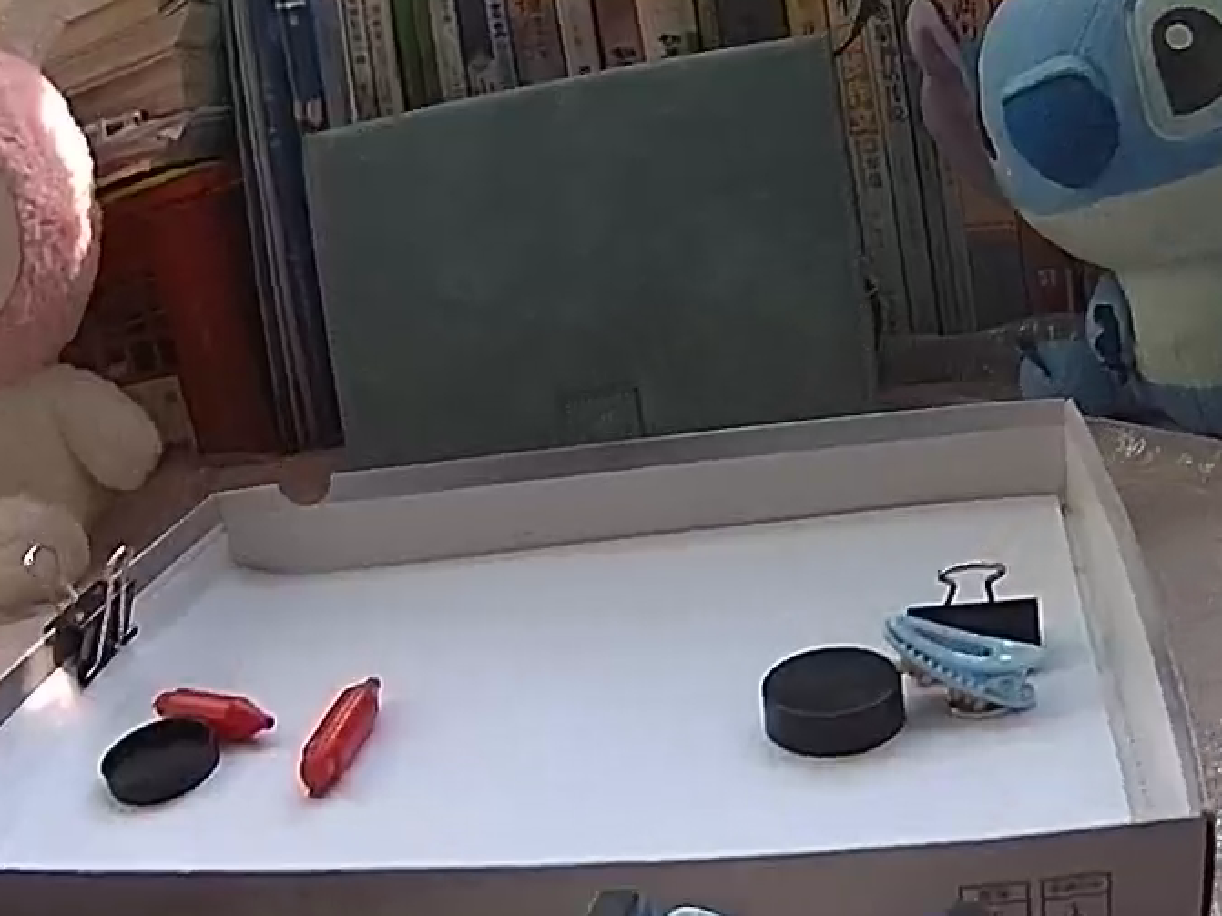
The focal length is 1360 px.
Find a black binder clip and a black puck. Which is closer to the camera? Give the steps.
Black binder clip: at (93, 629), depth ~ 37.2 cm
Black puck: at (831, 702), depth ~ 31.3 cm
Compare the depths: 31.3 < 37.2
Answer: black puck
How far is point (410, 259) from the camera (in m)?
0.51
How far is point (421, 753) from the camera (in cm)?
33.7
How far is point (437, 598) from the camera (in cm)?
42.4
